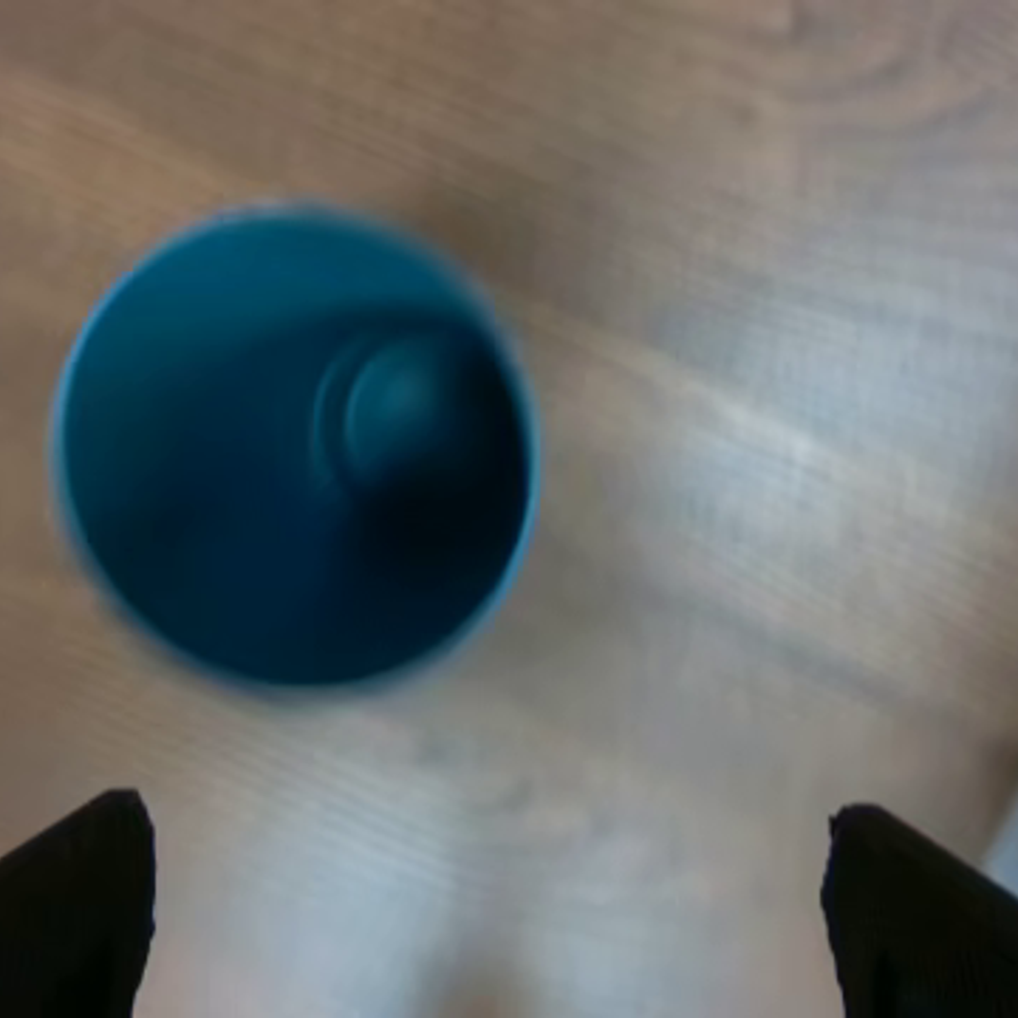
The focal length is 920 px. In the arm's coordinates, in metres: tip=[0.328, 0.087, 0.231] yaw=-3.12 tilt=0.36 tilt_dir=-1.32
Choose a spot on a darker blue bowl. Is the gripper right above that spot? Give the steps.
Darker blue bowl: at (298, 439)
Going straight down, the gripper lands at: (549, 534)
Error right in the image ~ -0.081 m
Error up in the image ~ 0.034 m
Image right, in the arm's axes = (cos(yaw), sin(yaw)) = (cos(-3.12), sin(-3.12)) = (-1.000, -0.022)
Image up, in the arm's axes = (-sin(yaw), cos(yaw)) = (0.022, -1.000)
Move = error right * image right + error up * image up = -0.081 * (-1.000, -0.022) + 0.034 * (0.022, -1.000) = (0.082, -0.032) m
Goal = tip + move = (0.328, 0.087) + (0.082, -0.032) = (0.410, 0.055) m
Distance to move = sqrt(0.082**2 + (-0.032)**2) = 0.088 m
Lined up (within 0.02 m)? 0.088 >= 0.02, so no
